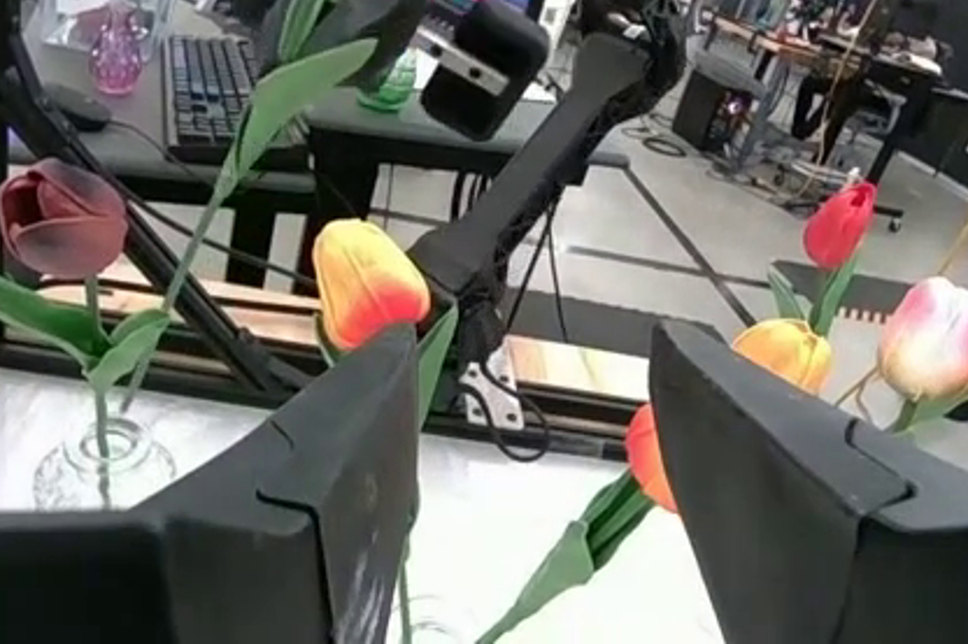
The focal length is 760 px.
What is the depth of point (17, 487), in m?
0.491
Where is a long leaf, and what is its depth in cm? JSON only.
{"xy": [564, 573], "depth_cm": 24.2}
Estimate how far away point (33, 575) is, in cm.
3.5
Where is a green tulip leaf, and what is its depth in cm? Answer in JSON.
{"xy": [136, 342], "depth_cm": 29.3}
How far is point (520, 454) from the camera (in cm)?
66.9
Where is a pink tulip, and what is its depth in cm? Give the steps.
Location: (936, 342)
Edge pixels: (936, 277), (936, 398)
Apparent size = 398 - 277 = 121 px
Physical size ~ 4.4 cm
Depth = focal length * physical size / apparent size = 760 * 4.4 / 121 = 27.6 cm
